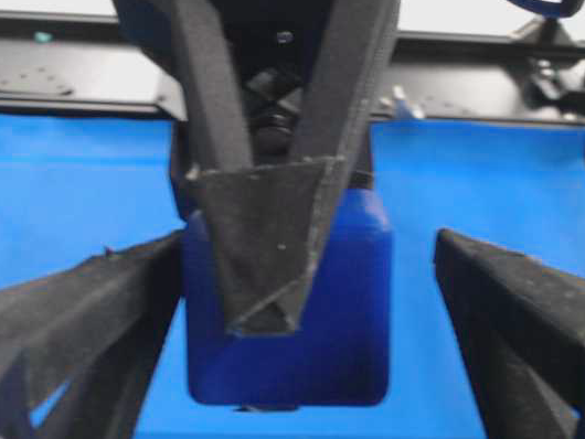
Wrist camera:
Measured from the camera, pixel x=146, y=355 is 14.1 centimetres away.
The estimated distance from pixel x=2, y=382 to pixel x=539, y=321 is 7.5 centimetres.
From the viewpoint of this photo, pixel x=84, y=71 is 73.1 centimetres away.
In this image, the depth of pixel x=155, y=124 is roughly 65.3 centimetres.
From where the picture was taken, pixel x=85, y=248 is about 54.4 centimetres away.
Relative to the camera, pixel x=2, y=382 sits at a depth of 9.0 centimetres.
Measured from the camera, the farther of pixel x=419, y=161 and pixel x=539, y=321 is pixel x=419, y=161.
The direct distance between pixel x=419, y=161 and pixel x=155, y=124 works out to 24.7 centimetres.
